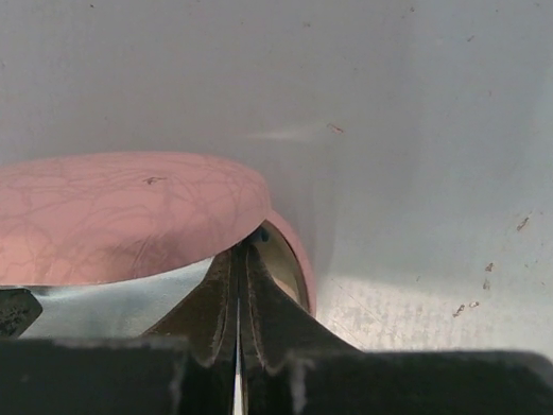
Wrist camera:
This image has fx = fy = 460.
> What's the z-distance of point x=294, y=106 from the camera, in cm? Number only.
13.7
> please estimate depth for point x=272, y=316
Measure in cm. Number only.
8.8
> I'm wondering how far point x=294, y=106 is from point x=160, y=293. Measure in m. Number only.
0.087
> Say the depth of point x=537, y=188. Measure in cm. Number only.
12.5
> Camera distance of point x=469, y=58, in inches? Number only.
4.7
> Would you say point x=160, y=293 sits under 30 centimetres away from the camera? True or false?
true
